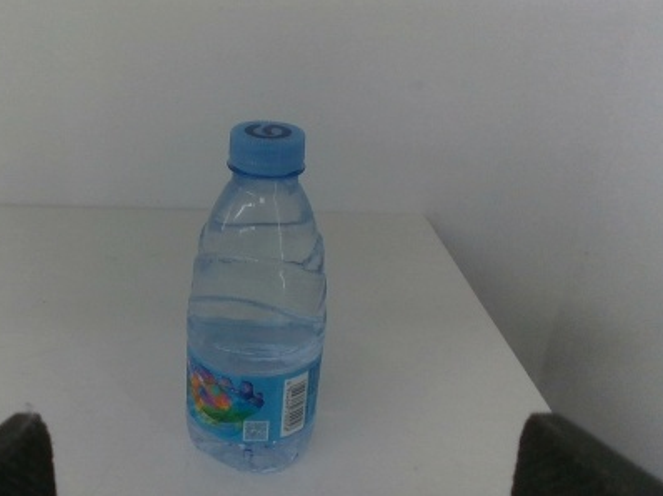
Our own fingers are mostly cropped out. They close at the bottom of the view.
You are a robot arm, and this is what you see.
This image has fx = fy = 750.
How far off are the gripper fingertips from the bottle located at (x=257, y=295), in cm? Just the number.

21

